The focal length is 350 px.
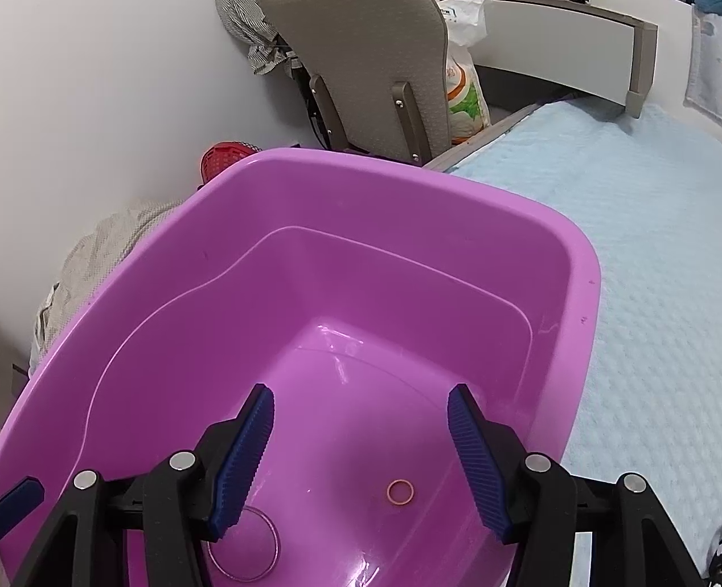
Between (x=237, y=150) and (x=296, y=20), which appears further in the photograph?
(x=237, y=150)

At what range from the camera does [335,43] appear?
55.4cm

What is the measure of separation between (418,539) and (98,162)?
3.665 ft

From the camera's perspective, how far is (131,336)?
0.667 ft

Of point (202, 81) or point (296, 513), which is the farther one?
point (202, 81)

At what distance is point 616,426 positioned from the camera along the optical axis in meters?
0.23

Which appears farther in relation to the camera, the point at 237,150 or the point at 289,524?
the point at 237,150

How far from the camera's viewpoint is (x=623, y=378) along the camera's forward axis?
0.847 ft

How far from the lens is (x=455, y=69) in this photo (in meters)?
0.55

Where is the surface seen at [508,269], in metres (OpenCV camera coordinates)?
(0.083, -0.014, 0.186)

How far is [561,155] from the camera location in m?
0.49

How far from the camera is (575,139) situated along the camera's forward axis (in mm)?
518

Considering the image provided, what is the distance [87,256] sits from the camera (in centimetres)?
71.1

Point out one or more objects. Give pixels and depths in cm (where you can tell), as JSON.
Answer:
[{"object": "light blue bed cover", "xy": [672, 294]}, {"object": "purple plastic basin", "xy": [74, 379], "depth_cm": 16.9}, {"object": "small orange ring", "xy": [400, 492]}, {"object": "thin round bangle", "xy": [245, 547]}]

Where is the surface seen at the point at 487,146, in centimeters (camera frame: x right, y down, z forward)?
(21.0, -24.9, 52.5)

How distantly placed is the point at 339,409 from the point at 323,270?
12.4 centimetres

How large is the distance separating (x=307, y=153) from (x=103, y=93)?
3.038 ft

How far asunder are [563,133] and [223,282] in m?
0.64
